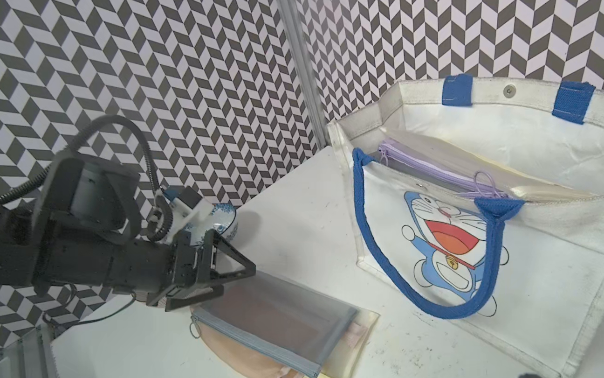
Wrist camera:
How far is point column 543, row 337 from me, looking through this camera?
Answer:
In this image, the depth of point column 543, row 337 is roughly 281 mm.
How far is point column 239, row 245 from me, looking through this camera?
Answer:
In this image, the depth of point column 239, row 245 is roughly 647 mm.
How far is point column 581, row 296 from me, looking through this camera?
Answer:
In this image, the depth of point column 581, row 296 is roughly 236 mm.
